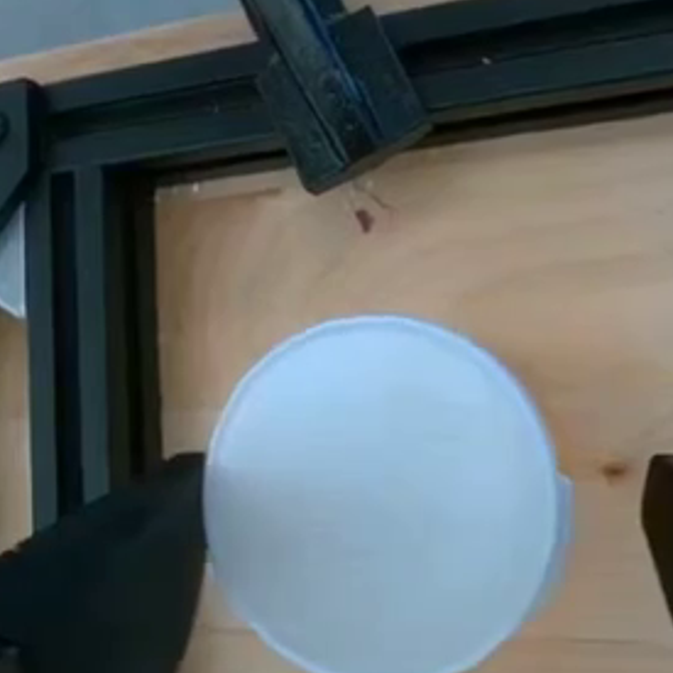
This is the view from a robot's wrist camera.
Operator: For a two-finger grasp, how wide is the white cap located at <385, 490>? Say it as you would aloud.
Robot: four centimetres
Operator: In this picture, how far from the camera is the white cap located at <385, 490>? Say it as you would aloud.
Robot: nine centimetres
